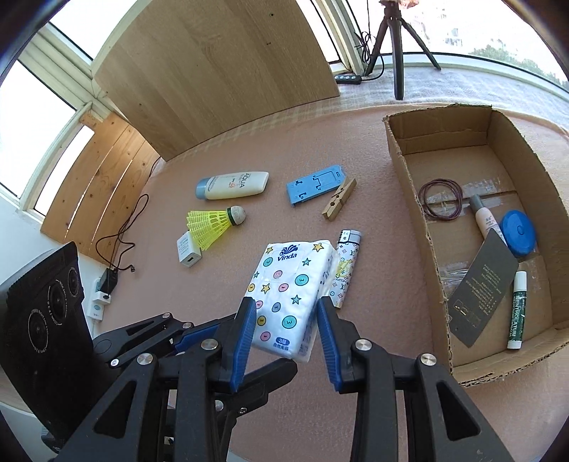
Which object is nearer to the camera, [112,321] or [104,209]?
[112,321]

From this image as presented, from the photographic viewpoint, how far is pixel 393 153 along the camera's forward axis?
198mm

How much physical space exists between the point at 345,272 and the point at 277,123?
1.073ft

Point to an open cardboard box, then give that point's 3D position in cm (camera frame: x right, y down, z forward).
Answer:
(408,185), at (10.7, -5.3, 16.4)

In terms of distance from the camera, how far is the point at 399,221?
207mm

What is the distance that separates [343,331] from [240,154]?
38.6 cm

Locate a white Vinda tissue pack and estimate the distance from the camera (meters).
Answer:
[289,291], 0.117 meters

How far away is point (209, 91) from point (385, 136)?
372 mm

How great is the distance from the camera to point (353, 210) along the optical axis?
0.24 metres

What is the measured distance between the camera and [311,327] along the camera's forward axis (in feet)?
0.36

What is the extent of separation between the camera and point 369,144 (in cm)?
26.2

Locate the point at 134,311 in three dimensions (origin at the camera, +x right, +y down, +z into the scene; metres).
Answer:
(-0.314, 0.136, 0.367)

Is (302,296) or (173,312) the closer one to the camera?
(302,296)

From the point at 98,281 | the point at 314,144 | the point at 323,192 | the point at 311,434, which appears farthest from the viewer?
the point at 98,281

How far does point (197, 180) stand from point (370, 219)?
1.190ft

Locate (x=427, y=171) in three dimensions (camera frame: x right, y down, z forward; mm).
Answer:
(164, -87, 205)

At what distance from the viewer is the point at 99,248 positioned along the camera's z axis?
468 millimetres

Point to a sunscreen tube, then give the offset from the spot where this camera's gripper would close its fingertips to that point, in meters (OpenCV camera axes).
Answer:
[233,186], offset (-0.079, -0.127, 0.185)

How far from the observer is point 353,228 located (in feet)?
0.75

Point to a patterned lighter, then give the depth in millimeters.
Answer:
(346, 267), 206 millimeters

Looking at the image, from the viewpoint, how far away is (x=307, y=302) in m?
0.11
